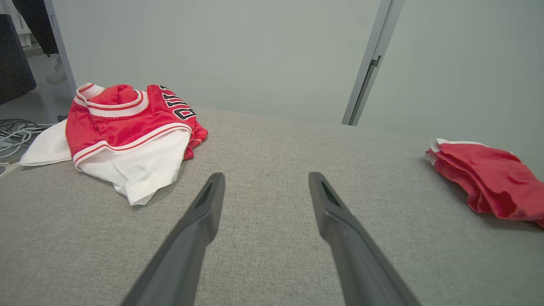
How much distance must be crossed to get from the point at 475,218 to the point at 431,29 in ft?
2.206

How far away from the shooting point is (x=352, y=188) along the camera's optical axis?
0.912ft

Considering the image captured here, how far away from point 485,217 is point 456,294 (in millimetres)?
143

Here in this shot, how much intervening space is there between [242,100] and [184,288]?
2.515ft

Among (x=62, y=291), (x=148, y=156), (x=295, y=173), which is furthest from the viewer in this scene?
(x=295, y=173)

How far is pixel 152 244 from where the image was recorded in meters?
0.186

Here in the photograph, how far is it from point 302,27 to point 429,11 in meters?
0.394

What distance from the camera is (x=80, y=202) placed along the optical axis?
214 millimetres

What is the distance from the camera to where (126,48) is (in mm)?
696

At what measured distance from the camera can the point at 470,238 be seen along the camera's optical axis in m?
0.231

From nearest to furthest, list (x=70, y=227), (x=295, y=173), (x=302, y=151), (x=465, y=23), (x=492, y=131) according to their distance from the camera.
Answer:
(x=70, y=227), (x=295, y=173), (x=302, y=151), (x=465, y=23), (x=492, y=131)

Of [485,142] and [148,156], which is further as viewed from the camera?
[485,142]

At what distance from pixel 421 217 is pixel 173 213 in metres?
0.285

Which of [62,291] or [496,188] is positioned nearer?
[62,291]

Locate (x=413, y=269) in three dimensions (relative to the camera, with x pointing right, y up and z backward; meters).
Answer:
(0.136, -0.112, -0.195)

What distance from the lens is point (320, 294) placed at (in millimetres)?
169

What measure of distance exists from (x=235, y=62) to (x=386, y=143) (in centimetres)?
53.8

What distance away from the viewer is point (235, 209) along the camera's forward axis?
227mm

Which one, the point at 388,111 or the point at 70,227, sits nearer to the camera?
the point at 70,227

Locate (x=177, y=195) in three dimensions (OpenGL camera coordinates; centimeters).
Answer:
(-10.6, -4.7, -23.4)

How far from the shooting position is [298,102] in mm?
786

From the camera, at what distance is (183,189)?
9.54 inches

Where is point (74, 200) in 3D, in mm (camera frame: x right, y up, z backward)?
(-211, -50, -215)
